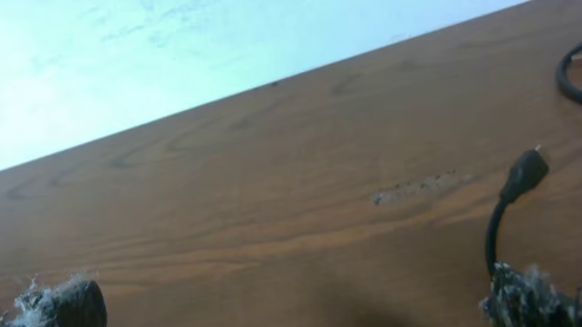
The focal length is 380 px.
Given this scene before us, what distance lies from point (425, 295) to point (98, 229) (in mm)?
355

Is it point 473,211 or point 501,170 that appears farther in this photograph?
point 501,170

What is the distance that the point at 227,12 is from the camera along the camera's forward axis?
0.532 meters

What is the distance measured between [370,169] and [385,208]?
0.055 meters

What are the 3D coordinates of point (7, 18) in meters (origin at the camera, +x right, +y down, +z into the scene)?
(-0.406, -0.208, 0.546)

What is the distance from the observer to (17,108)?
0.624 metres

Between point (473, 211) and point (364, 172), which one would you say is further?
point (364, 172)

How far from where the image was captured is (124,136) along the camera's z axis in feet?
2.030

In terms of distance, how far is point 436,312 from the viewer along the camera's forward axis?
23.1 centimetres

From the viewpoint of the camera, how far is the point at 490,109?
0.370 meters

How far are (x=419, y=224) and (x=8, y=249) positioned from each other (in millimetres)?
475

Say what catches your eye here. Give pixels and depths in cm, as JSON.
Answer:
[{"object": "plug", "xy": [525, 172], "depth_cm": 28.0}]

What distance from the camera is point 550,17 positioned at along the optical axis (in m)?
0.471

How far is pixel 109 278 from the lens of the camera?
355 mm

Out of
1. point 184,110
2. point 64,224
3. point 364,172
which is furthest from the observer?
point 184,110

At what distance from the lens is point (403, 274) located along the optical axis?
0.850ft

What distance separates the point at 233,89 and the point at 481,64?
34.3cm

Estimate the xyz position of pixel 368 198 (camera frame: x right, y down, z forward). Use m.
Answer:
(0.066, 0.030, 0.327)
